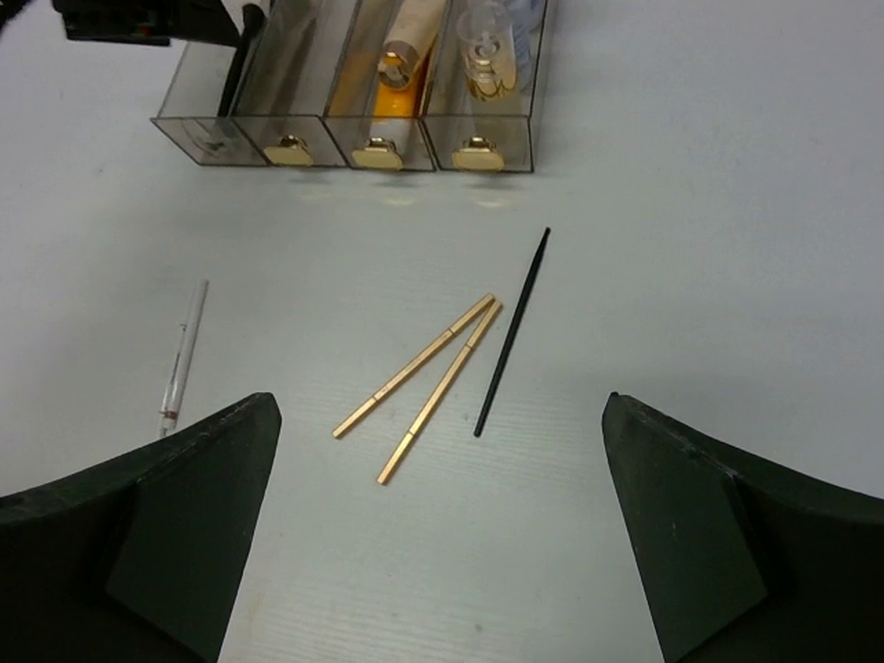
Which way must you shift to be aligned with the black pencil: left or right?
Right.

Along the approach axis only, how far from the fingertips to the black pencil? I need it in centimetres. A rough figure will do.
~22 centimetres.

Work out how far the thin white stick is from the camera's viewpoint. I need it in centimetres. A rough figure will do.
~43 centimetres.

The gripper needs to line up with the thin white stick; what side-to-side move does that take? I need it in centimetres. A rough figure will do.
21 centimetres left.

